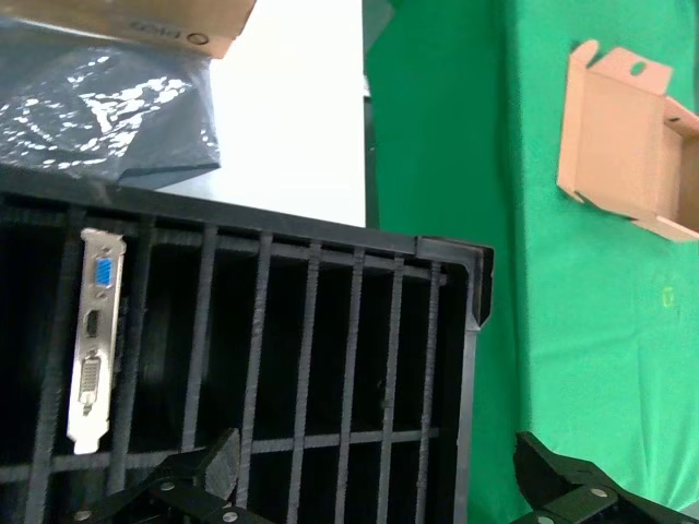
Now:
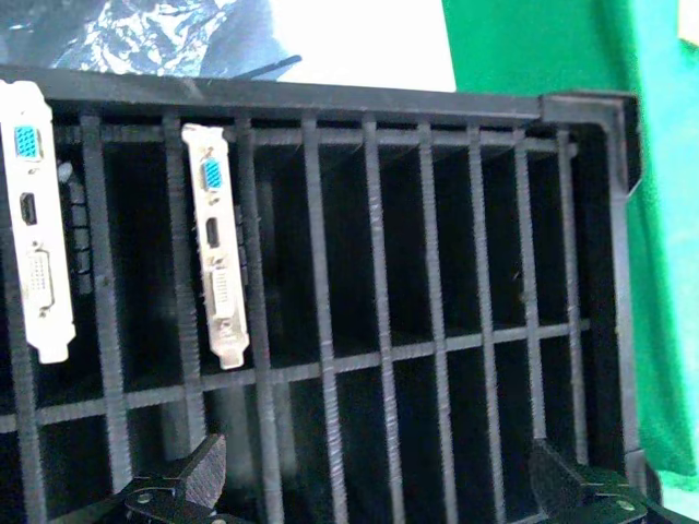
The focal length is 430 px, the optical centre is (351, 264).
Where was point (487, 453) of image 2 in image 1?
out of view
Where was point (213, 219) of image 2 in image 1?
[96, 312]
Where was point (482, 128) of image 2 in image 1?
[367, 253]
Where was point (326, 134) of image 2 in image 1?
[224, 241]
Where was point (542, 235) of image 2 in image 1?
[410, 348]
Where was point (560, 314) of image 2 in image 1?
[415, 421]
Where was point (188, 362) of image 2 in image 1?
[41, 442]
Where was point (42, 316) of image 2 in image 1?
out of view
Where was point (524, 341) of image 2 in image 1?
[379, 443]
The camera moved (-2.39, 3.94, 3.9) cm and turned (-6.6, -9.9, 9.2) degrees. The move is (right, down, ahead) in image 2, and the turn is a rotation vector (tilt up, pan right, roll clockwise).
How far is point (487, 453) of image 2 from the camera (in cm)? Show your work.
Same point in image 1: out of view, so can't triangulate
Depth by eye ≈ 29.9 cm
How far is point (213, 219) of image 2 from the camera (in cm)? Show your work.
Same point in image 1: (96, 312)
Lens distortion: small
With the camera's turn undone = (96, 312) rotated by (6.6, 9.9, -9.2) degrees = (196, 291)
Disparity in y = 291 - 219 = 72 px
Pixels from centre = 291 - 264 = 27 px
Depth = (focal length · move down - pixels from centre · move ahead) / disparity = (430 · 3.94 - 27 · 3.9) / 72 = (1694.2 - 105.3) / 72 = 1588.9 / 72 = 22.1 cm
